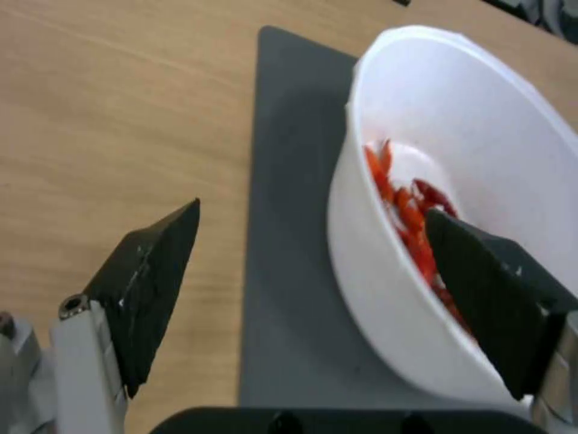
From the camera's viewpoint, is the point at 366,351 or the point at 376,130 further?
the point at 376,130

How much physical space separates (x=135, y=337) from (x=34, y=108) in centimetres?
24.0

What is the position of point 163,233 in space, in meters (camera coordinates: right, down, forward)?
(-0.042, 0.004, 0.099)

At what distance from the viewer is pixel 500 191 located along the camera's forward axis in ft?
0.921

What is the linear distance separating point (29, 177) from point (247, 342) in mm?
185

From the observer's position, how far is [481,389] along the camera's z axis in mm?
158

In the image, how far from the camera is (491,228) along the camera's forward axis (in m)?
0.285

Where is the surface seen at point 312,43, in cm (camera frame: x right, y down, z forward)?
(3.1, -16.7, 37.3)

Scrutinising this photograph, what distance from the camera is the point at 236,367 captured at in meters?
0.208

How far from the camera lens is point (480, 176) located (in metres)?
0.290

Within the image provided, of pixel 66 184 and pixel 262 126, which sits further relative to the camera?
pixel 262 126

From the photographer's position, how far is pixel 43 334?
181 millimetres

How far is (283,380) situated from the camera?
0.695 ft

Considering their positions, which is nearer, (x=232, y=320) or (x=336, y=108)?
(x=232, y=320)

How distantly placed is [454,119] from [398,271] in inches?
7.37

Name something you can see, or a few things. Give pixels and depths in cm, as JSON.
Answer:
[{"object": "bowl", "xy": [386, 301], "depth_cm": 18.3}]

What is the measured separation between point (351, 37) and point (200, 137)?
0.254m

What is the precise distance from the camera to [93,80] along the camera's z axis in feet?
0.852
